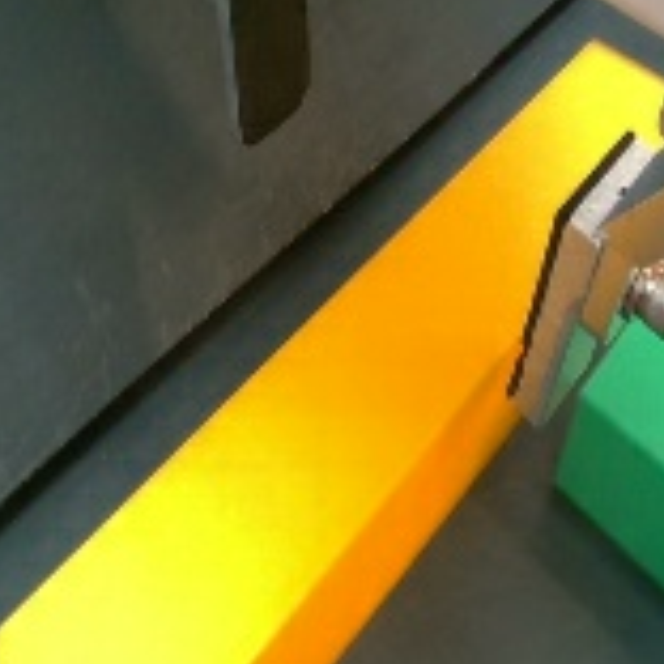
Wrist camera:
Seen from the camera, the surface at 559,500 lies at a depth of 16.9 cm.
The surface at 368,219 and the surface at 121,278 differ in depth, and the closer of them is the surface at 121,278.
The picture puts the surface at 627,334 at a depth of 15.6 cm.
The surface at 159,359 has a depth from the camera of 19.7 cm.
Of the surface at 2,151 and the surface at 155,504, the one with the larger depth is the surface at 2,151.
